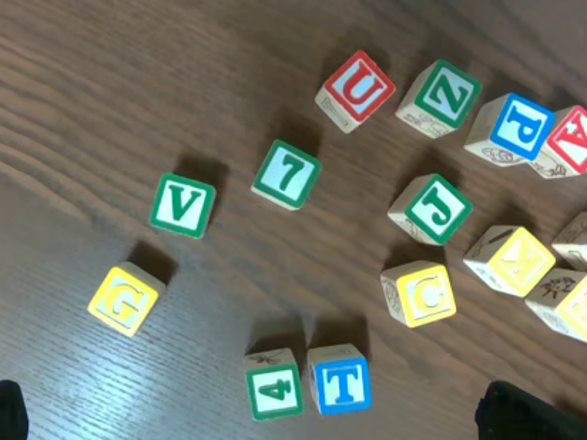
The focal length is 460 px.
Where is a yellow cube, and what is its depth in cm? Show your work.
Location: (128, 292)
Edges: (108, 323), (143, 271)
Apparent span = sqrt((143 - 108)^2 + (323 - 271)^2) = 63 px
True span: about 3.5 cm
Depth = focal length * true span / apparent span = 460 * 3.5 / 63 = 25.6 cm
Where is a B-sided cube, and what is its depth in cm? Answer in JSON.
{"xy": [430, 210], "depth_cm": 26.0}
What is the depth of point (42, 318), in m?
0.287
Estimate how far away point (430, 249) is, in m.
0.291
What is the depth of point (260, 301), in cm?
29.0
